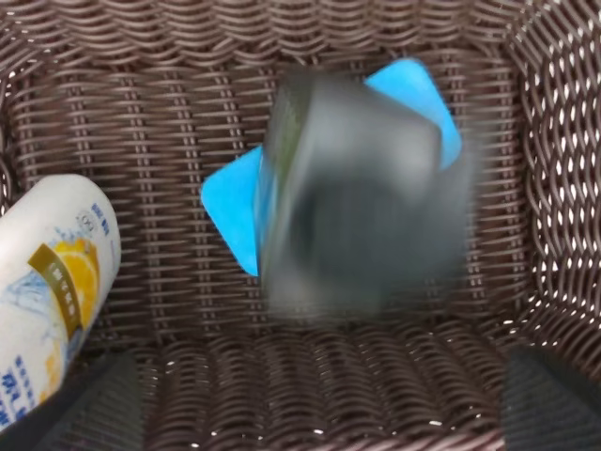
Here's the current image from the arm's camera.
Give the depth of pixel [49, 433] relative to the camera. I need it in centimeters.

8.7 cm

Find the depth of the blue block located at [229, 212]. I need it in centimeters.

26.5 cm

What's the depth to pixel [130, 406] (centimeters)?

11.3 cm

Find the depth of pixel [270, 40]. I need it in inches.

10.5 in

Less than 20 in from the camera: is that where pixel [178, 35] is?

yes

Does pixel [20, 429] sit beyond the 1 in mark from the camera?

yes

